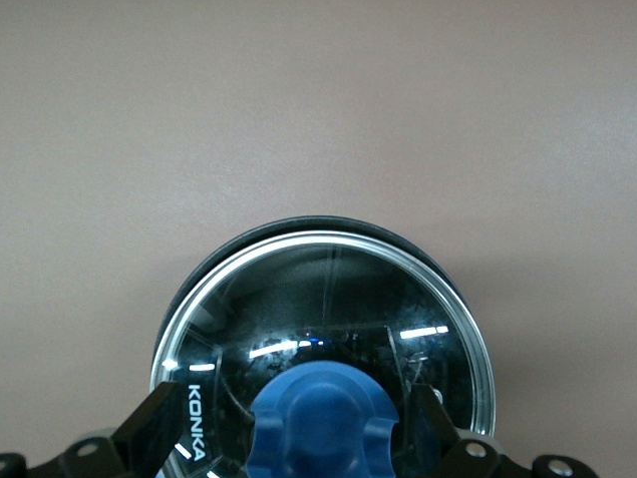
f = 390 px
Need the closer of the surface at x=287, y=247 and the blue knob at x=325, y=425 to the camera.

The blue knob at x=325, y=425

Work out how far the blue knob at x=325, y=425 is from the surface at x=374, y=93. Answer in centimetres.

22.4 centimeters

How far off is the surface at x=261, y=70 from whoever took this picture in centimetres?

27.8 centimeters

